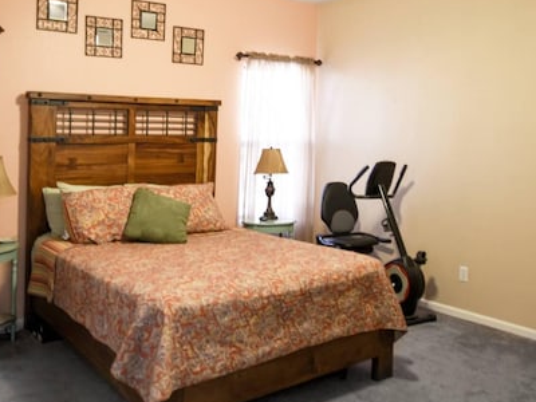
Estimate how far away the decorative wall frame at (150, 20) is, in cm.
446.1
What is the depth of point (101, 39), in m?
4.246
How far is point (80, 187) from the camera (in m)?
3.891
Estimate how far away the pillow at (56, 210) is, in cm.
377.0
